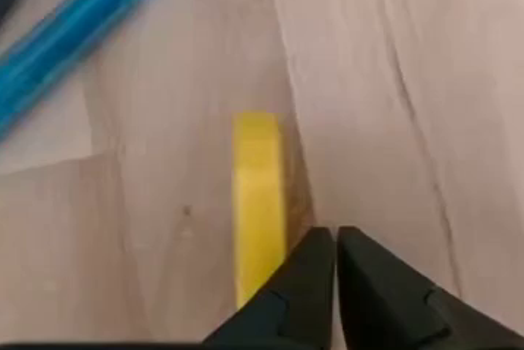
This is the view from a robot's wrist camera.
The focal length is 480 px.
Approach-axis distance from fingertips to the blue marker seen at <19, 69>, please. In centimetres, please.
Approx. 2.1 centimetres.
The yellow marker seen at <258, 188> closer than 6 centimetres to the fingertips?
yes
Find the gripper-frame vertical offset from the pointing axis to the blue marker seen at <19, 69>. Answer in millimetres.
Move 39 millimetres up.
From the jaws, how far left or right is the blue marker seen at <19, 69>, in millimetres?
Probably 78 millimetres left.
